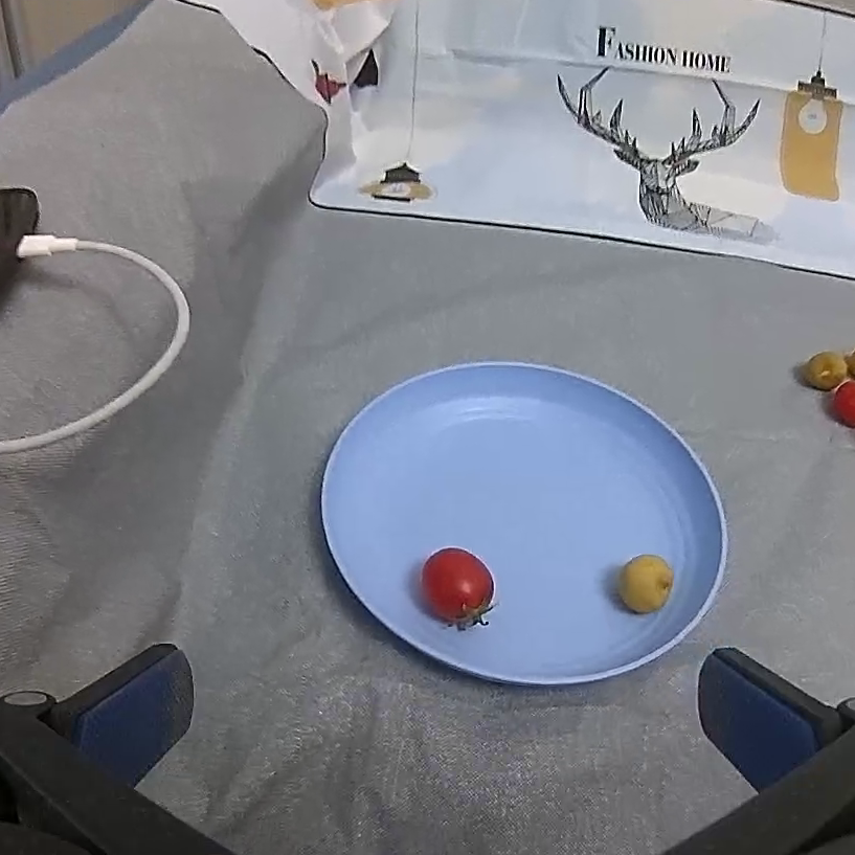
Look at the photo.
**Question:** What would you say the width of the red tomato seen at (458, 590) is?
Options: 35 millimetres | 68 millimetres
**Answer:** 35 millimetres

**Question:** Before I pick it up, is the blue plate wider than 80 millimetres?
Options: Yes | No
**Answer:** Yes

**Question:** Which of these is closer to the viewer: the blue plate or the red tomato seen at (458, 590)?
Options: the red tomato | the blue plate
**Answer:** the red tomato

